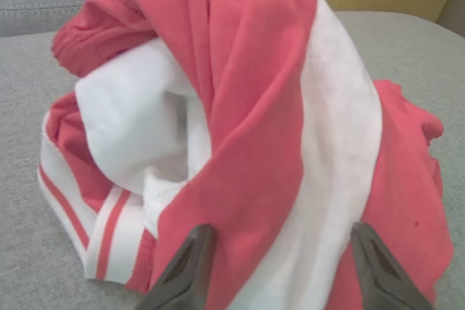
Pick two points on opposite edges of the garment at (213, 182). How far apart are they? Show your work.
Real size ~ 13.7 cm
Edges: (86, 277), (365, 70)
Size in pixels = sqrt((365 - 86)**2 + (277 - 70)**2) = 347 px
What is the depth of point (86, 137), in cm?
13.6
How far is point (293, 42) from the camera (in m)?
0.101
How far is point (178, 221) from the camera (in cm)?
10.7
